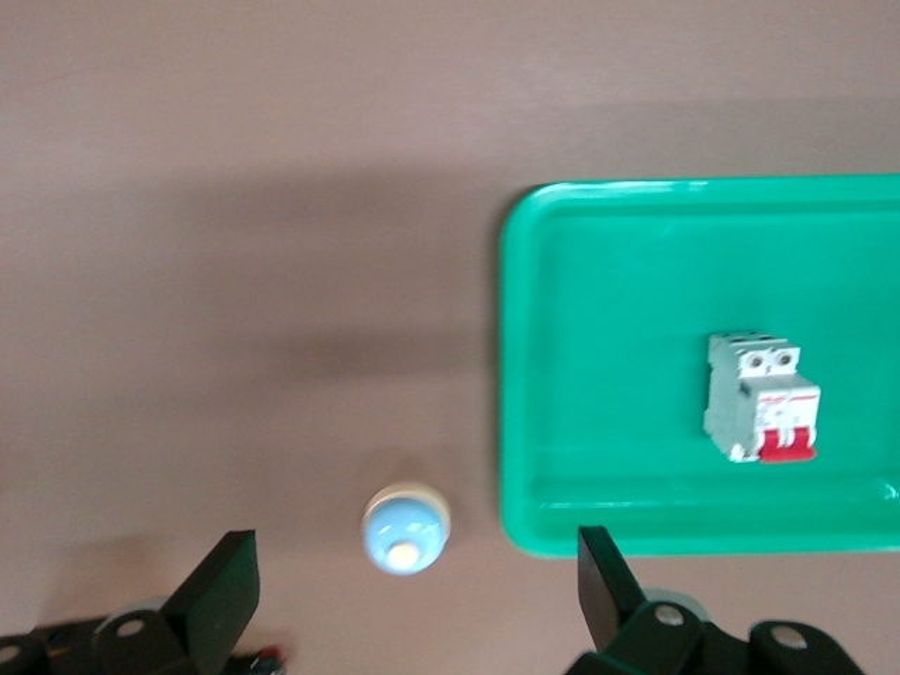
Question: Please say whether the breaker appears left or right of the tray seen at (591, 352) in the photo.
1. left
2. right
Answer: 2

Question: Hey, can you tell me if the breaker is narrower than 40 millimetres?
1. No
2. Yes
Answer: 1

